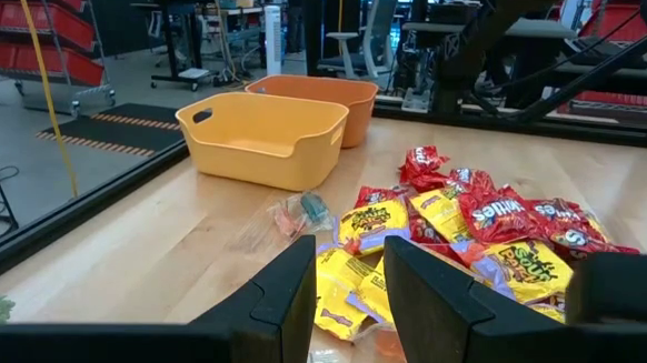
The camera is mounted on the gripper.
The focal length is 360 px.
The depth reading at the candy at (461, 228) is 32.5 cm.
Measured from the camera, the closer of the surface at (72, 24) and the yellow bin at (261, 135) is the yellow bin at (261, 135).
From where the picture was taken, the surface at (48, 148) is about 272.2 cm away.
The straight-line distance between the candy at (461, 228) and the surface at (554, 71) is 96.2 cm.
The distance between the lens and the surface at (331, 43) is 337.7 cm.
